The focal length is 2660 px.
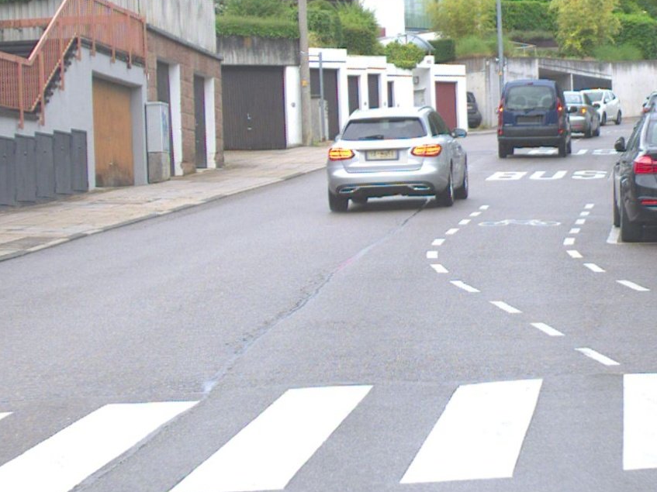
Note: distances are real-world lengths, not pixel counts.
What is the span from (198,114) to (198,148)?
2.32 ft

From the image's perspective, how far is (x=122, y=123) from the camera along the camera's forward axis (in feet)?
160

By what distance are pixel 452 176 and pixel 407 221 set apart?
2.70 metres

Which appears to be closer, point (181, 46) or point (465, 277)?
point (465, 277)

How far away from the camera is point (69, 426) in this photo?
578 inches

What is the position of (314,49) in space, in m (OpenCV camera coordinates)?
(-0.40, -5.43, 74.03)

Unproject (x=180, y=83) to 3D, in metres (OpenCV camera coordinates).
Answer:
(-2.94, -3.22, 52.90)

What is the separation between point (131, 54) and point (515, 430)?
114 feet

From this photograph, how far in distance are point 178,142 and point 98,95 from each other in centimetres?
642

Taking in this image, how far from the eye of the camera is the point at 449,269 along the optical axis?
2555cm

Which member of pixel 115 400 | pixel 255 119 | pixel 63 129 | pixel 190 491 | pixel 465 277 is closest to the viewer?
pixel 190 491

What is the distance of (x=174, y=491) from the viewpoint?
12.2 m

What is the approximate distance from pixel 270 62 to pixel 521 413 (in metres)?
58.8

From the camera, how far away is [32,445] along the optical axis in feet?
45.8

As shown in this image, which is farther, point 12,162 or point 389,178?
point 12,162

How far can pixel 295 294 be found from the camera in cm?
2329

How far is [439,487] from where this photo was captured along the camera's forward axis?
12.0 metres

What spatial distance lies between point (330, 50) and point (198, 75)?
734 inches

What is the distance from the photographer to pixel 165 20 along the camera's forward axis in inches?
2041

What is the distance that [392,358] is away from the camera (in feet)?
59.0

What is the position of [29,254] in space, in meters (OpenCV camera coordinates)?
(-3.48, 0.10, 31.16)

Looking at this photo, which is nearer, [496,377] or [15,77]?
[496,377]

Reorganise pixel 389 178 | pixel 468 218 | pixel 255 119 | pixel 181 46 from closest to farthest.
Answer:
1. pixel 468 218
2. pixel 389 178
3. pixel 181 46
4. pixel 255 119
